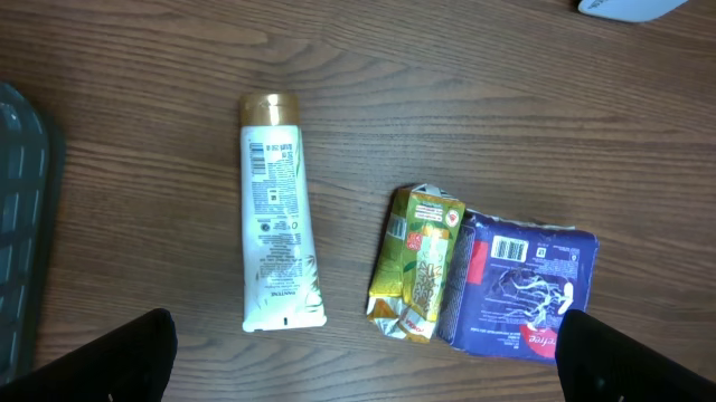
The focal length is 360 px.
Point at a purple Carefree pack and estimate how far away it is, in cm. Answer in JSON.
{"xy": [523, 262], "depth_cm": 31.6}
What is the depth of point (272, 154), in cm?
29.0
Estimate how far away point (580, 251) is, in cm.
32.6
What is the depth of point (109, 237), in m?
0.32
